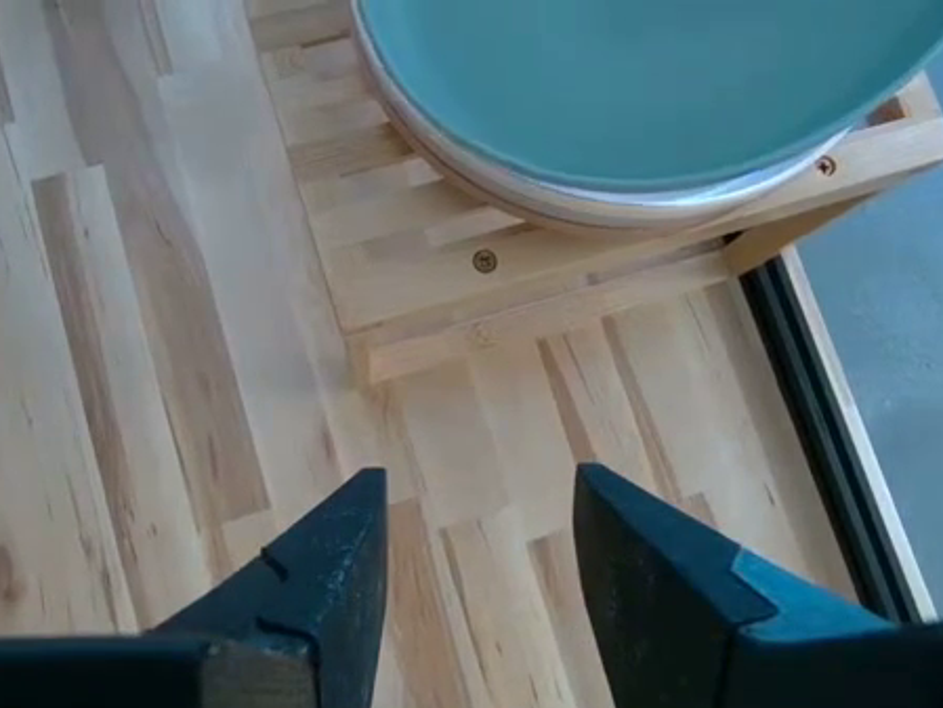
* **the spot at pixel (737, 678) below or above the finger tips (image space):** below
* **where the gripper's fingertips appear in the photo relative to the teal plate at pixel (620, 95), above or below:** below
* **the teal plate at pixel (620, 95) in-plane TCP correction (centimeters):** right 5.8 / up 6.5
